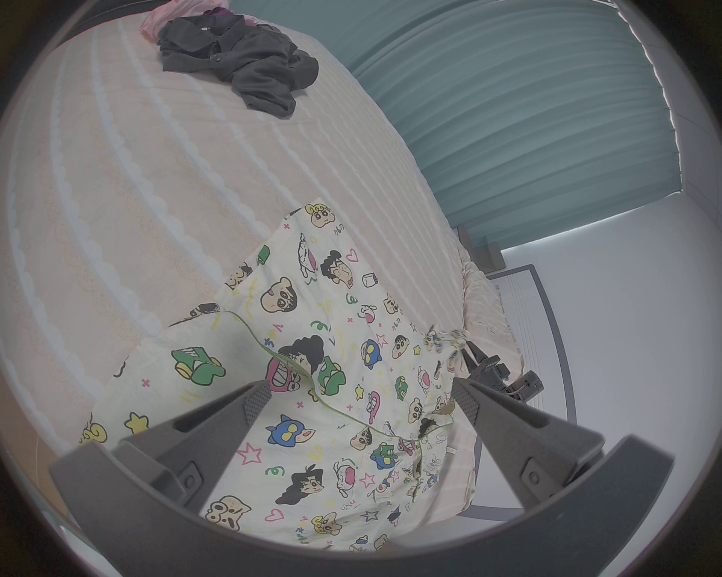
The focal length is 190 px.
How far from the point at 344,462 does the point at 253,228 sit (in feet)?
1.025

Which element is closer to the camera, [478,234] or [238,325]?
[238,325]

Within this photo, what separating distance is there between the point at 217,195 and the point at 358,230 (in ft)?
0.793

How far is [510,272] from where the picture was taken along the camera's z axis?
1.195m

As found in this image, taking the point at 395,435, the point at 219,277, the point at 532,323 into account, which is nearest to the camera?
the point at 219,277

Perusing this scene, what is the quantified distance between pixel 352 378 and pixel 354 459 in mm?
117

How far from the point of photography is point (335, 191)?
33.5 centimetres

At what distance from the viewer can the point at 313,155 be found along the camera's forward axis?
1.023ft

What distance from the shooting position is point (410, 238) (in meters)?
0.543

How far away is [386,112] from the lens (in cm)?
101.8

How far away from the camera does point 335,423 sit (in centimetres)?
20.7

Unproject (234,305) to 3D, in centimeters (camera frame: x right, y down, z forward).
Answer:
(-11.9, 1.6, 16.4)

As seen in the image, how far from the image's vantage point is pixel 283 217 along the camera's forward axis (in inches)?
9.38

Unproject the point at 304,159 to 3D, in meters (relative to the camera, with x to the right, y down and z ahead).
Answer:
(-0.098, -0.224, 0.292)

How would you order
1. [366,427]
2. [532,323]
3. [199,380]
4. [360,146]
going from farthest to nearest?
[532,323], [360,146], [366,427], [199,380]

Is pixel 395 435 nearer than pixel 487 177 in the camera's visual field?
Yes

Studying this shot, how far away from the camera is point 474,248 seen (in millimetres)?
1568

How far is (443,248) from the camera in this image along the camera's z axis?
2.645ft

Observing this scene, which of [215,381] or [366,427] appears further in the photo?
[366,427]

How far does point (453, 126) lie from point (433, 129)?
13.9 centimetres

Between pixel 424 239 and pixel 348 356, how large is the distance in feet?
1.709

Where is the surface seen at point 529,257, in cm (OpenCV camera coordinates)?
(130.8, -24.4, 119.2)

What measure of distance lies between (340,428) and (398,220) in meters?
0.490
